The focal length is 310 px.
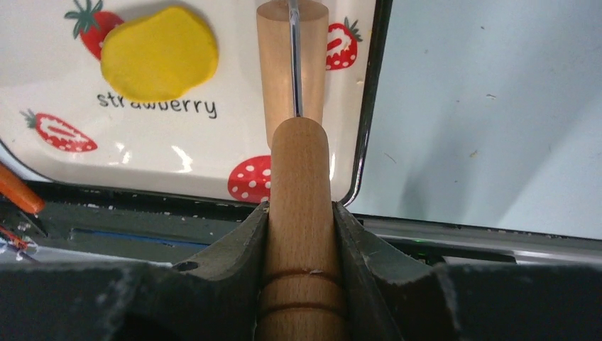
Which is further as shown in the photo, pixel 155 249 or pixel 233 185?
pixel 155 249

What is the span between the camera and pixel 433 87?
215mm

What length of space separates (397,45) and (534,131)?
126 millimetres

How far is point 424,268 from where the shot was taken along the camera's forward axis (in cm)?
7.2

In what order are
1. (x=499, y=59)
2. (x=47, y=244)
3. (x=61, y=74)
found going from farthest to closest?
1. (x=47, y=244)
2. (x=61, y=74)
3. (x=499, y=59)

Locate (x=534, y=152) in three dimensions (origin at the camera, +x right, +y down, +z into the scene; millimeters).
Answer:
(182, -15, 237)

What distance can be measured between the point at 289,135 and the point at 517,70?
16.5 cm

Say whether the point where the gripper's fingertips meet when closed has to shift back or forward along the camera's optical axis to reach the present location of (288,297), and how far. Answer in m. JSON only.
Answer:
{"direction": "back", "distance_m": 0.055}

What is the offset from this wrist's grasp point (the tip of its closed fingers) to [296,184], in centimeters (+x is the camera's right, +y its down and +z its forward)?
(-0.2, -1.2, -2.5)

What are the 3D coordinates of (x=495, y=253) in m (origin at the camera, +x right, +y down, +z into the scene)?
(0.205, 0.088, 0.324)

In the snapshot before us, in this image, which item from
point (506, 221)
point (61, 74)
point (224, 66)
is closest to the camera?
point (224, 66)

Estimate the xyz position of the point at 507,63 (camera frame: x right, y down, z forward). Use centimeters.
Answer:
(13.3, -7.0, 19.7)

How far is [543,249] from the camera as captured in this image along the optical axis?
1.011 feet

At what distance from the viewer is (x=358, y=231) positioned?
0.340 ft

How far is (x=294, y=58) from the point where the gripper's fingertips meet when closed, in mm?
78

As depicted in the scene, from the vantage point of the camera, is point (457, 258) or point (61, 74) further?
point (457, 258)

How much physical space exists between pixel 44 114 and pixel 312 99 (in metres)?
0.272

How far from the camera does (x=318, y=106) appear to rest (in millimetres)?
193

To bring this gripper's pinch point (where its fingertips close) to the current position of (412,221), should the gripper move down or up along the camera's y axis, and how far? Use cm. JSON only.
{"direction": "down", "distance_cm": 3.4}

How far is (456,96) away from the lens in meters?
0.217

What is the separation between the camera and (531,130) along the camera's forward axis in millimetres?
225

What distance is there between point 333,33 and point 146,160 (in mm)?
226

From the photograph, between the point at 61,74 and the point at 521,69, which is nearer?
the point at 521,69

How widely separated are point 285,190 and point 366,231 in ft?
0.121

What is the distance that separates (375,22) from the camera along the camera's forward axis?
0.190 m

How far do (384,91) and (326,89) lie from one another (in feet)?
0.137

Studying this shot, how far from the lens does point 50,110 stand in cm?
28.3
